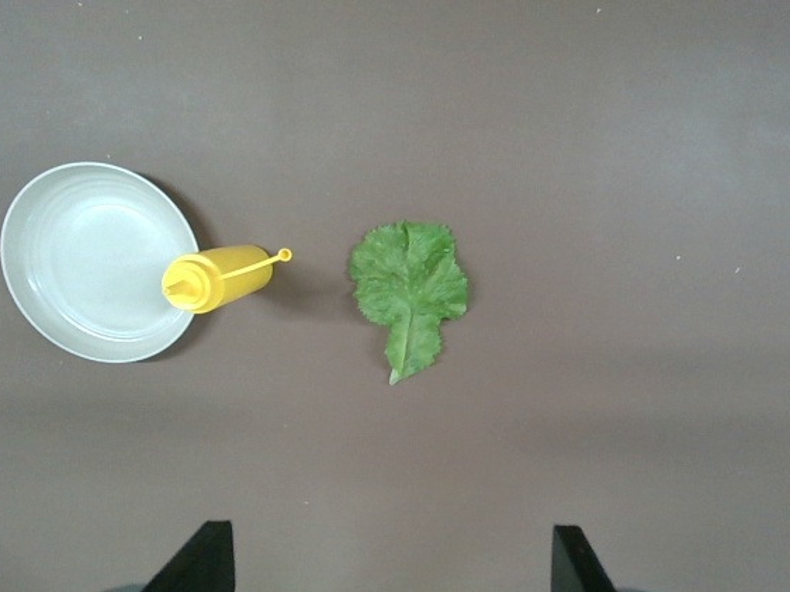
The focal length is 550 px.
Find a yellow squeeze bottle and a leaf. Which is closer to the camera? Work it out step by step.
Yellow squeeze bottle: pixel (207, 280), depth ≈ 41.4 cm
Leaf: pixel (409, 280), depth ≈ 54.9 cm
Depths: 41.4 < 54.9
Answer: yellow squeeze bottle
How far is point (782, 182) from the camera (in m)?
0.540
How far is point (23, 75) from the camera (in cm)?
52.0
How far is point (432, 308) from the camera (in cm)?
55.6
